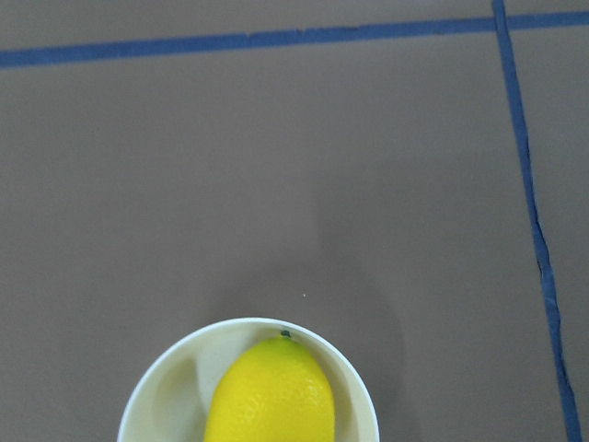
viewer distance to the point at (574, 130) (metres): 0.28
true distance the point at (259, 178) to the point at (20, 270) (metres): 0.14
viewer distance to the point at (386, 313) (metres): 0.25
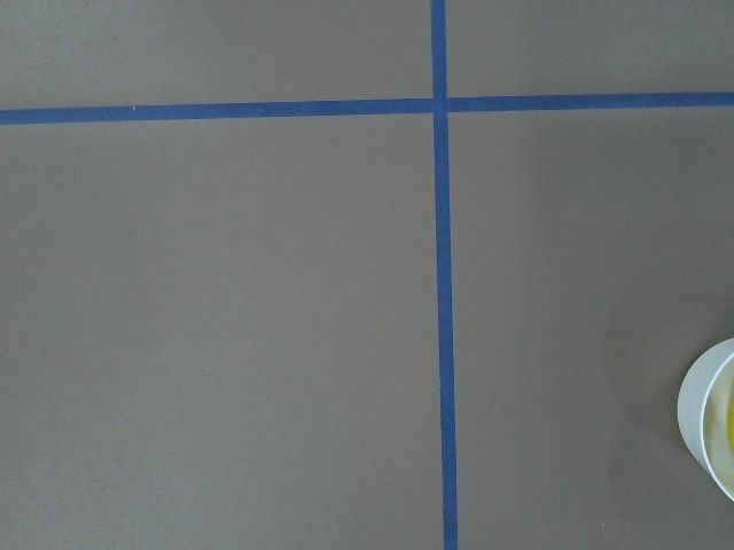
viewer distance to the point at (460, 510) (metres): 0.37
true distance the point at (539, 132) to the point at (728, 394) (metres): 0.21
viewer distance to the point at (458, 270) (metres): 0.37
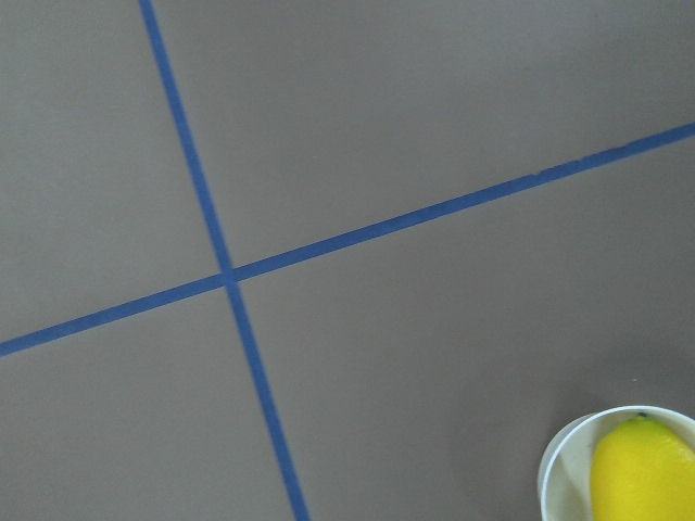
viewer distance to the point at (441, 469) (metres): 0.36
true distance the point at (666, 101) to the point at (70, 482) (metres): 0.53
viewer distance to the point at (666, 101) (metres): 0.37
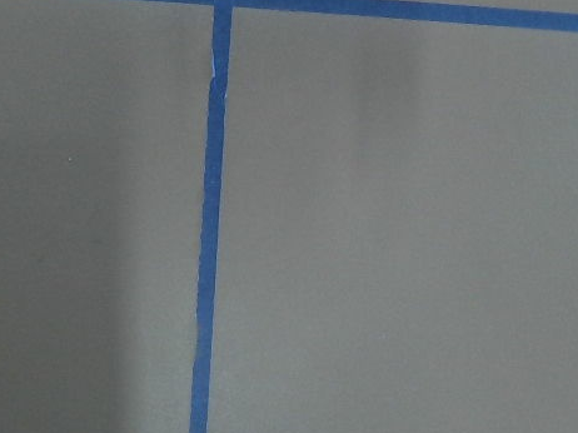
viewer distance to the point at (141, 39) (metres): 0.30
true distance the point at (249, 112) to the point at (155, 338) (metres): 0.14
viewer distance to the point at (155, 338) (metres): 0.33
